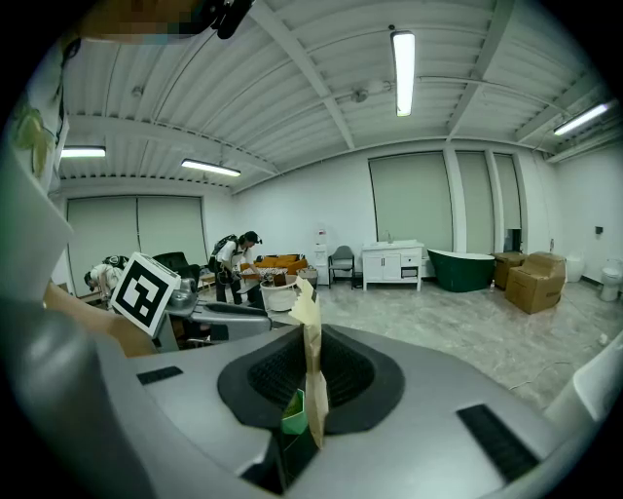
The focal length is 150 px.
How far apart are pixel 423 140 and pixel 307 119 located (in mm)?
2516

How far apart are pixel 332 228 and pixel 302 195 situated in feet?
3.87

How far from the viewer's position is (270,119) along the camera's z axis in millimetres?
1888

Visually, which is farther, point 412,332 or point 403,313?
point 403,313

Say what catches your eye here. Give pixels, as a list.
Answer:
- green cup (293, 416)

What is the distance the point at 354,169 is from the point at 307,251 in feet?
7.59

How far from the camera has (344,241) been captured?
11.029ft

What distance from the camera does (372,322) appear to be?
175.4 centimetres

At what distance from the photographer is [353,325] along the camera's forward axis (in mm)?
1758

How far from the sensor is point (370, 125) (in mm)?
2168

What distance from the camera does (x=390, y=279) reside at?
2514mm

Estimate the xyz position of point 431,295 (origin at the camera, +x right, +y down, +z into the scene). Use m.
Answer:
(2.018, 0.720, 2.062)

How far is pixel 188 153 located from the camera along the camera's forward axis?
215.1cm

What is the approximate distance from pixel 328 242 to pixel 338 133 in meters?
2.38

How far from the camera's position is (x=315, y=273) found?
3.09 meters

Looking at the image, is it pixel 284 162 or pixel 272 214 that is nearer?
pixel 284 162

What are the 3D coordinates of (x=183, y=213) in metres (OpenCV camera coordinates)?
(-3.736, -1.140, 3.396)

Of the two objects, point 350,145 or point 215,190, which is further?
point 215,190
